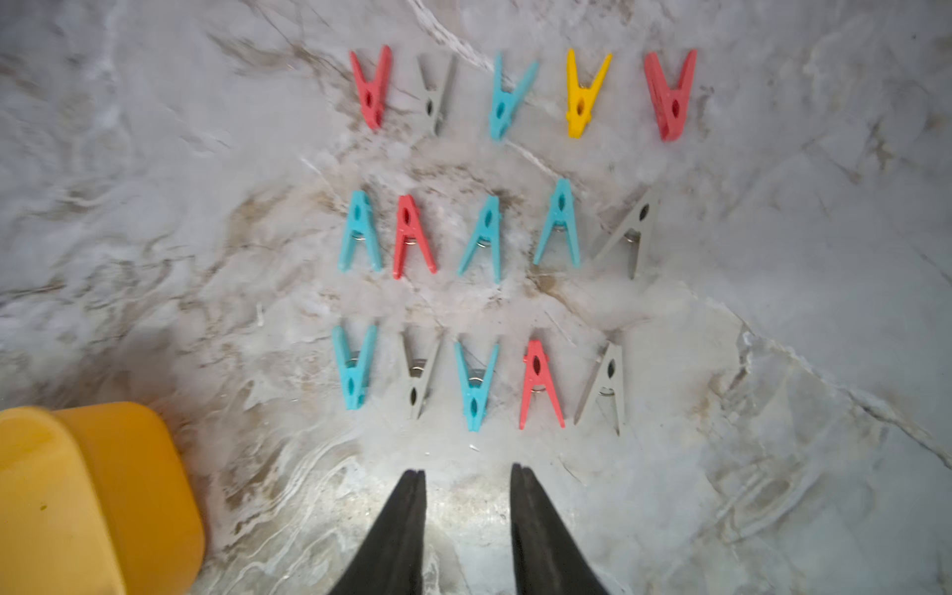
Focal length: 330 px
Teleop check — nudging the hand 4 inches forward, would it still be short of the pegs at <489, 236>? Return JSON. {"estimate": true}
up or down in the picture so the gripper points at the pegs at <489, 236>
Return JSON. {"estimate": "up"}
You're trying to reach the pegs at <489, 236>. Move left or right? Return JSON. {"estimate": "right"}
